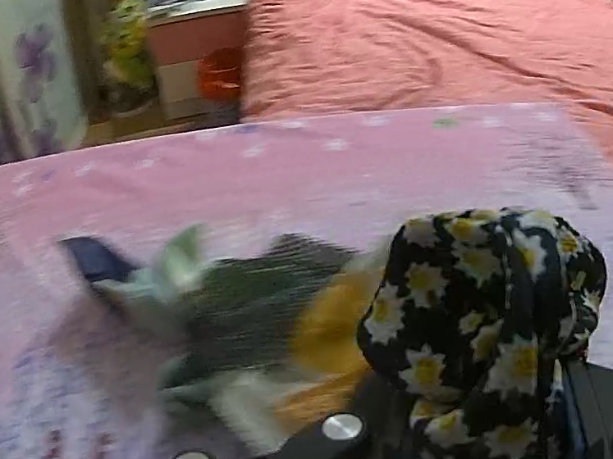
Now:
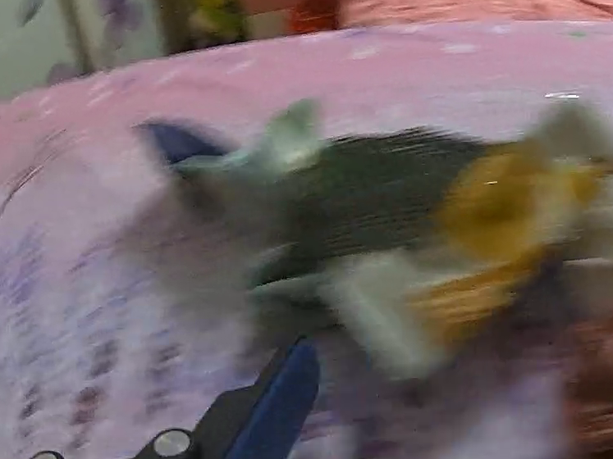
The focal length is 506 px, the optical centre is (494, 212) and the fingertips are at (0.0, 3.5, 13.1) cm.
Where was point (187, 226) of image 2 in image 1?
[107, 329]
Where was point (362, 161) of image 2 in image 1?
[241, 282]
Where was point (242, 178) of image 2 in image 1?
[145, 298]
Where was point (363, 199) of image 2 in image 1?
[244, 313]
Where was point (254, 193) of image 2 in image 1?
[157, 310]
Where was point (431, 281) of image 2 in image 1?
[288, 392]
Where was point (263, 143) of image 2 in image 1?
[161, 267]
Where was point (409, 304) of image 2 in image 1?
[275, 410]
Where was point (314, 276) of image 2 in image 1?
[207, 383]
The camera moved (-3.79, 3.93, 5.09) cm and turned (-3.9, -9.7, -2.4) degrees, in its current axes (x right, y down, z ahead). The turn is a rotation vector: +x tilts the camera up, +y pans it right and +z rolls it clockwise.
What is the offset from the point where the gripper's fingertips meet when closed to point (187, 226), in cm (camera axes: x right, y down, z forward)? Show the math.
In image 1: (107, 329)
Lens distortion: too large to triangulate
Depth ≈ 23.7 cm
Right of the camera ≈ -16.6 cm
Down from the camera ≈ 0.7 cm
Offset = (right, down, depth) − fingertips = (-16.6, 0.7, 23.7) − (0.0, 3.5, 13.1) = (-16.6, -2.8, 10.6) cm
If I closed now, would that point be between the fingertips? no
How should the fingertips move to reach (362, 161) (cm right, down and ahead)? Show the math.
In image 1: (241, 282)
Lens distortion: too large to triangulate
Depth ≈ 21.3 cm
Right of the camera ≈ -5.7 cm
Down from the camera ≈ -2.2 cm
Offset = (right, down, depth) − fingertips = (-5.7, -2.2, 21.3) − (0.0, 3.5, 13.1) = (-5.7, -5.7, 8.2) cm
If I closed now, would that point be between the fingertips? no
